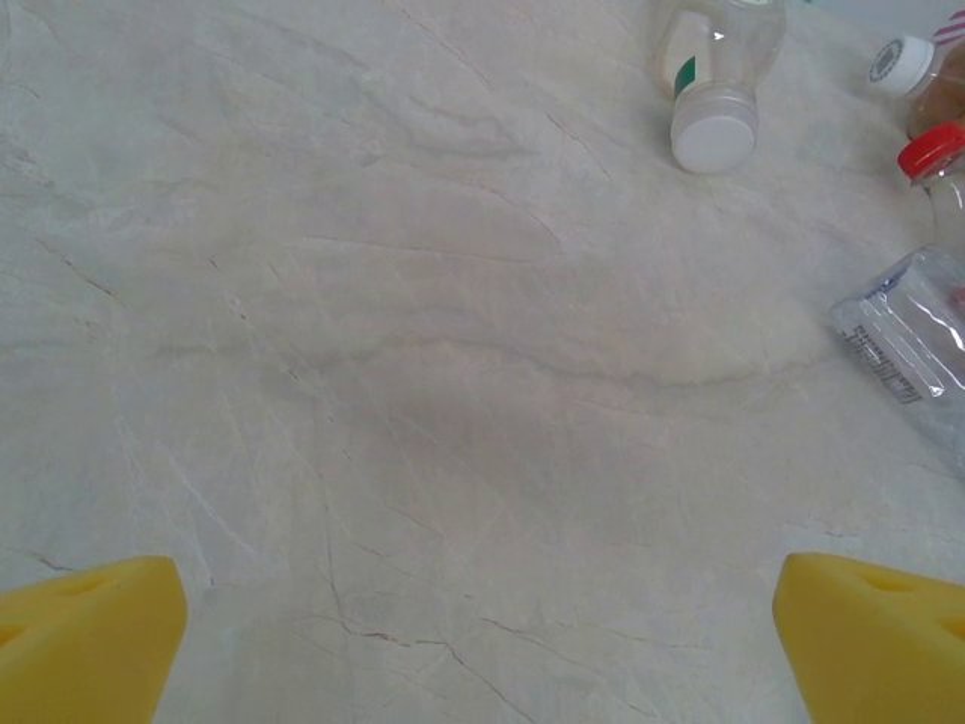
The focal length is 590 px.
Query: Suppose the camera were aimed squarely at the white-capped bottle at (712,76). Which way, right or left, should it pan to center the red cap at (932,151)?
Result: Right
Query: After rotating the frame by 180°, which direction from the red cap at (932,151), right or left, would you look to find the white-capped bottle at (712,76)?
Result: Right
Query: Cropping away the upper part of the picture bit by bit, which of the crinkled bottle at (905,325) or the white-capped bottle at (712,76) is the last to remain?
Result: The crinkled bottle
